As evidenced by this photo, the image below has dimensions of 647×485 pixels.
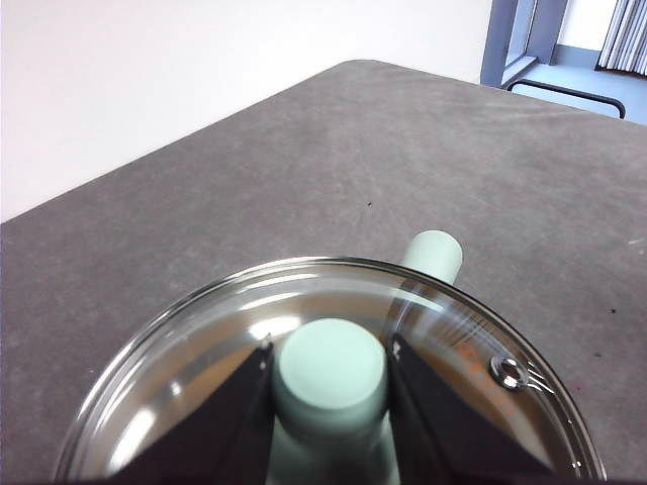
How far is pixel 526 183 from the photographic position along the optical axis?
0.51 m

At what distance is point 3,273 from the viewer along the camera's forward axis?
0.42 metres

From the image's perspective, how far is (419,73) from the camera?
0.76 m

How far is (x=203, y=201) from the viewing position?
1.634 feet

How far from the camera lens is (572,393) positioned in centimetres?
31.8

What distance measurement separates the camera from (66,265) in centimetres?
42.5

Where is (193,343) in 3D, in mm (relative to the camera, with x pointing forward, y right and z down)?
(168, -50, 37)

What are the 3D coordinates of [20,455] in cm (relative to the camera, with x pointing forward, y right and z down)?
(29.1, -19.7, 13.5)

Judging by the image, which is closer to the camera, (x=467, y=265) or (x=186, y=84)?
(x=467, y=265)

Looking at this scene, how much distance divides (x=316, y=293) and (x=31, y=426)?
250 millimetres

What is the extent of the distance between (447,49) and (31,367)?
3.406ft

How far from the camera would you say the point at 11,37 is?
424mm

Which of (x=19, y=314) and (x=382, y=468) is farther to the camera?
(x=19, y=314)

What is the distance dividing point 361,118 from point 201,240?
307 millimetres

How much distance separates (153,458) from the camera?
0.239 ft

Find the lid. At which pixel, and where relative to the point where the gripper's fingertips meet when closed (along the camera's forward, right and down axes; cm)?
(201,354), offset (4.4, -4.8, 1.1)

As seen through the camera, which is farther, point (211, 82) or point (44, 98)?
point (211, 82)

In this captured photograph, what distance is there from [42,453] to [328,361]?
27.7cm
